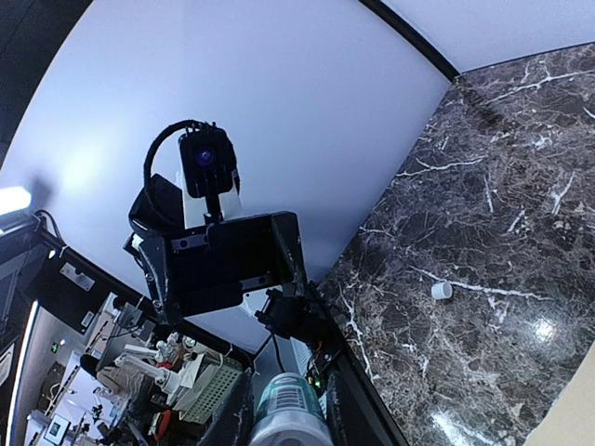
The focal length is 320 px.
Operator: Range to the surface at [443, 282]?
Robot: 16.1 in
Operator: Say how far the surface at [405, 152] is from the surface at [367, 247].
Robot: 12.0 in
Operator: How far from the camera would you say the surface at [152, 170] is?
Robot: 28.1 in
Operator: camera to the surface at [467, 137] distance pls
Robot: 22.2 in
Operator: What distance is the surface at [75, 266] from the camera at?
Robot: 28.2 in
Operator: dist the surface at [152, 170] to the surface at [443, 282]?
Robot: 25.9 in
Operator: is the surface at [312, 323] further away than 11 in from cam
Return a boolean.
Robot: true
